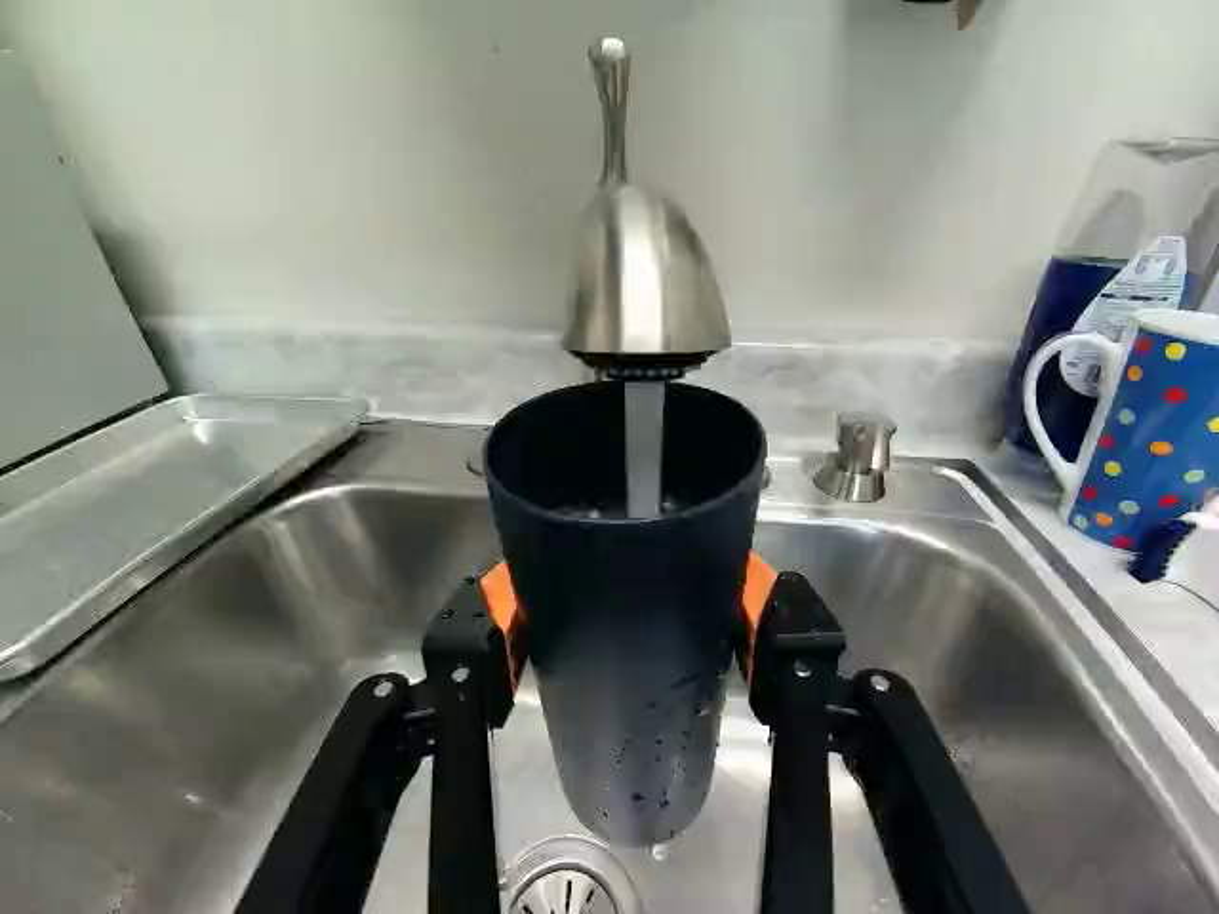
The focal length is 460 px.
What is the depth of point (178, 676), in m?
0.296
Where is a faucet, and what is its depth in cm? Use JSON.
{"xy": [646, 286], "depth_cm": 12.8}
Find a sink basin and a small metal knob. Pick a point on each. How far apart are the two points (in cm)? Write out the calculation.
Sink basin: pixel (345, 631), depth ~ 41.4 cm
Small metal knob: pixel (861, 459), depth ~ 34.3 cm
Difference across the image ~ 46.1 cm
Depth difference = 41.4 - 34.3 = 7.1 cm
Distance = sqrt(difference across the image**2 + depth difference**2) = sqrt(46.1**2 + 7.1**2) = 46.6 cm
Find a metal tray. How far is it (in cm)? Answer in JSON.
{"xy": [174, 486], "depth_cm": 38.8}
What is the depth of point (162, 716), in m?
0.287
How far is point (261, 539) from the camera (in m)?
0.347
